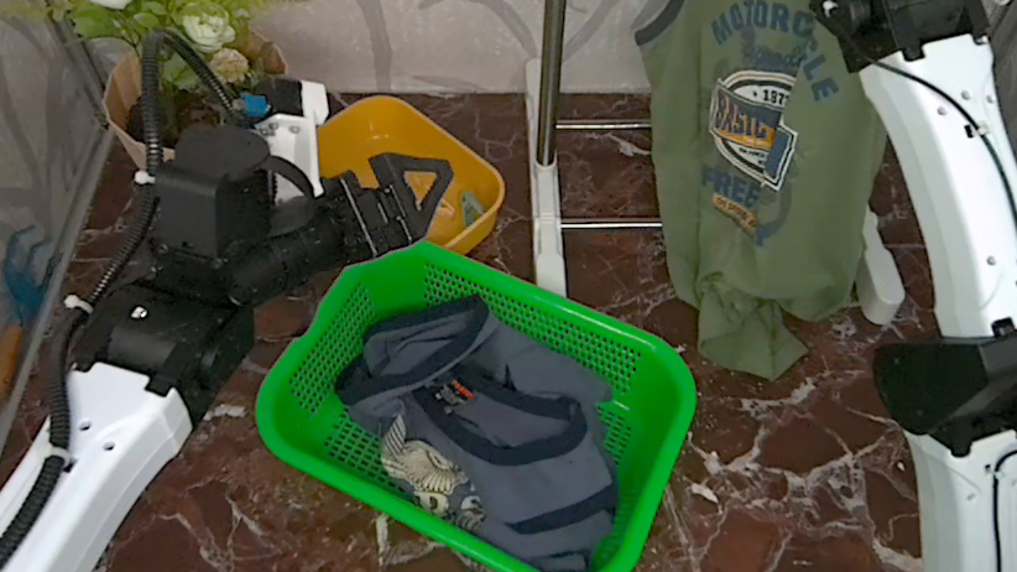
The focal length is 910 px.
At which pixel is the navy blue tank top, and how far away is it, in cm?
(506, 436), 81.4 cm
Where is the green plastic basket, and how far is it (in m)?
(646, 384), 0.885 m
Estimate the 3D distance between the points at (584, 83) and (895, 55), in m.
0.69
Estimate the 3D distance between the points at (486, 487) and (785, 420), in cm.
33.2
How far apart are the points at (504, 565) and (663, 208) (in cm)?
45.3
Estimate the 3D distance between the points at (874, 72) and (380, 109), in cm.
68.8
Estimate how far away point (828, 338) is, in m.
1.00
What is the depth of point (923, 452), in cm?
61.1
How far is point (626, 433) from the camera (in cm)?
92.7
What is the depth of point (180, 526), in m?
0.88
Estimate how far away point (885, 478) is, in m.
0.90
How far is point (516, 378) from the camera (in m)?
0.89
